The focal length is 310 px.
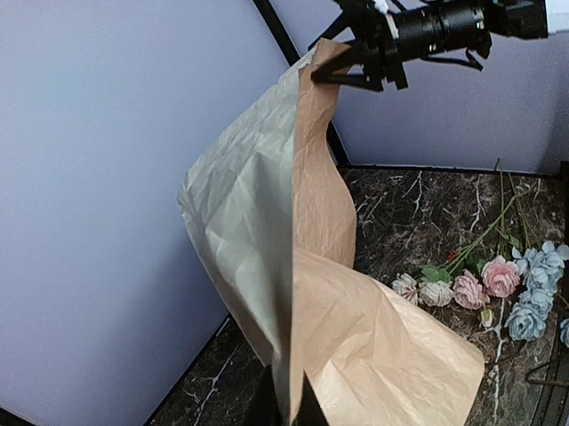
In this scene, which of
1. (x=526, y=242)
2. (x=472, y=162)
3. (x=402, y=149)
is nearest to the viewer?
(x=526, y=242)

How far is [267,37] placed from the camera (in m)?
0.79

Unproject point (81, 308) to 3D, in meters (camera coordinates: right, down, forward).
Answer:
(-0.403, 0.195, 0.520)

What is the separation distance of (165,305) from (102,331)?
6.45 inches

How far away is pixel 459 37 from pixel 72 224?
2.208 feet

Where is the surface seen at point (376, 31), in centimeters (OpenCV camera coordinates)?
(10.0, -18.4, 25.8)

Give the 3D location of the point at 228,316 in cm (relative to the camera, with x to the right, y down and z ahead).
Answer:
(-13.2, 27.5, 78.4)

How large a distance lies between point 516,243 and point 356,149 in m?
0.64

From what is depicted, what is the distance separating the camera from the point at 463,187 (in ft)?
2.21

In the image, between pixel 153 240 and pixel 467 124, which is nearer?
pixel 153 240

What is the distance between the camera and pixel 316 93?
1.042ft

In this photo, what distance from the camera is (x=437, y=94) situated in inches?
26.64

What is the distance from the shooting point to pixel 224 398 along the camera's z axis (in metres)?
0.58

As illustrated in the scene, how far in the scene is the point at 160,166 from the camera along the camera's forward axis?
623 mm

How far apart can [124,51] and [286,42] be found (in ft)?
1.57

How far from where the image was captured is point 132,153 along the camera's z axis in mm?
575

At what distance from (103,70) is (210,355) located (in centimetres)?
69.4

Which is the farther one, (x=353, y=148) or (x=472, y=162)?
(x=353, y=148)

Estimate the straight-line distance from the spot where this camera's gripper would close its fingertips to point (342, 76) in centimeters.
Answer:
29.5

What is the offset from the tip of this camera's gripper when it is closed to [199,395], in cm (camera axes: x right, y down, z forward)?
(-18.3, 37.0, 52.0)

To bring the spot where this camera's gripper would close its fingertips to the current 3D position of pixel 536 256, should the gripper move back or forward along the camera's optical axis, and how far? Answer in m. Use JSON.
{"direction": "forward", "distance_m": 0.296}

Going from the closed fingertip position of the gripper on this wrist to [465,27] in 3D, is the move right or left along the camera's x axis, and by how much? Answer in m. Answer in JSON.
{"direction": "right", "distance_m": 0.191}

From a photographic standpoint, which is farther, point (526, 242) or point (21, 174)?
point (526, 242)

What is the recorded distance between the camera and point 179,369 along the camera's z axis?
2.271 feet

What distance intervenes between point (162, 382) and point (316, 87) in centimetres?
74.2

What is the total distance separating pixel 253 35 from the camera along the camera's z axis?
0.75m

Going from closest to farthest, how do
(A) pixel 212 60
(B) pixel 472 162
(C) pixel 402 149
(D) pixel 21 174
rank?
(D) pixel 21 174
(A) pixel 212 60
(B) pixel 472 162
(C) pixel 402 149
